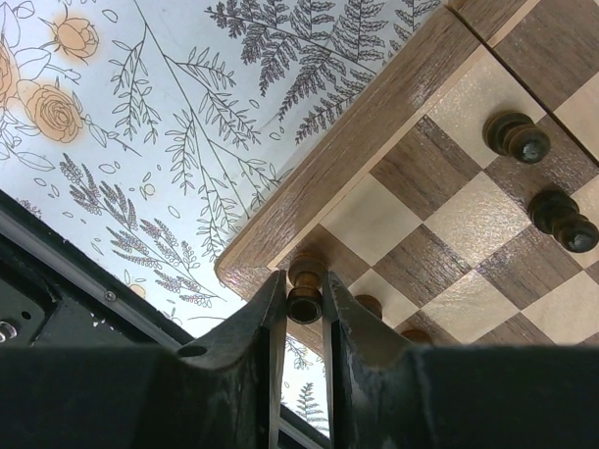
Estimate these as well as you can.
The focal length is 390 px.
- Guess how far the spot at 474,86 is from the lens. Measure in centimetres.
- About 13.2 centimetres.
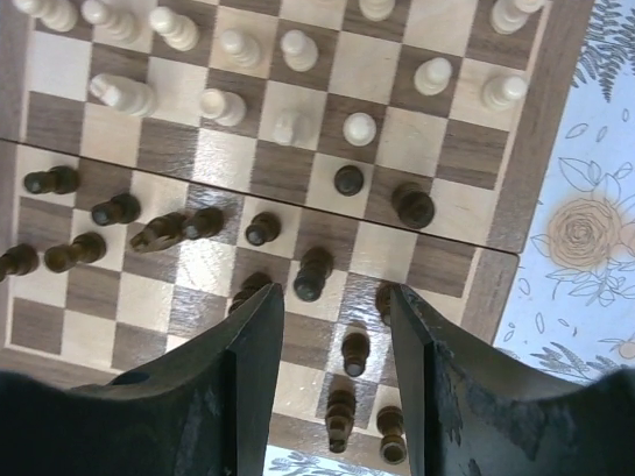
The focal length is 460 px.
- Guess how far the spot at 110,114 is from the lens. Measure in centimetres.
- About 24.1 centimetres.
